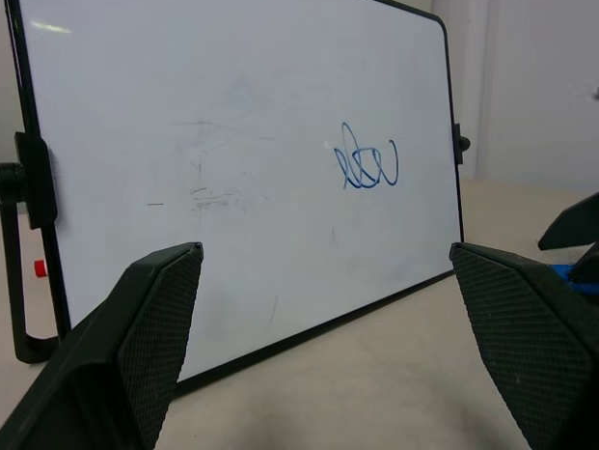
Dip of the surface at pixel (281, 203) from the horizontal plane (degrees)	77
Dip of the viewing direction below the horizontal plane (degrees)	16
